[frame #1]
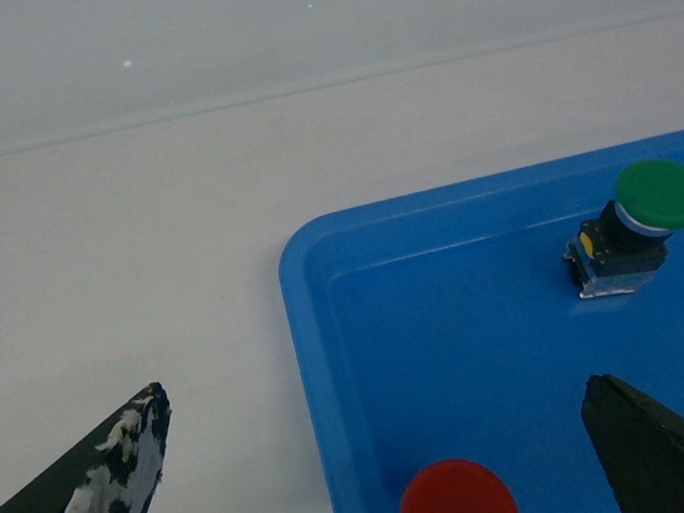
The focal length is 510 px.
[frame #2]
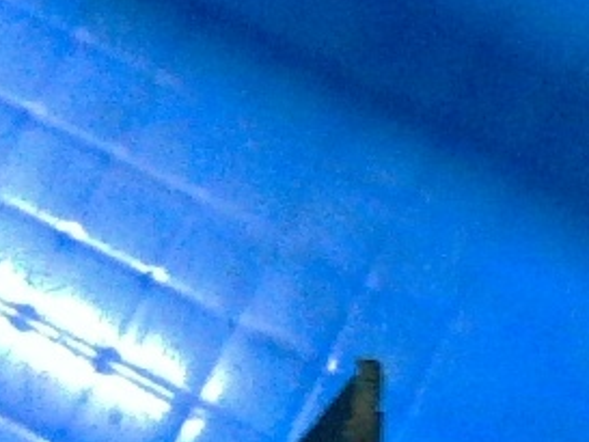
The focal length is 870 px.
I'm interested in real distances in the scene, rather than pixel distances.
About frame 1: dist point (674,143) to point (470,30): 18.8 cm.
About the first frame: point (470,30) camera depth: 42.2 cm.
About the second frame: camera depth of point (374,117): 20.2 cm.
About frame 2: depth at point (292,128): 20.5 cm.
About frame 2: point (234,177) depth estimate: 20.5 cm.
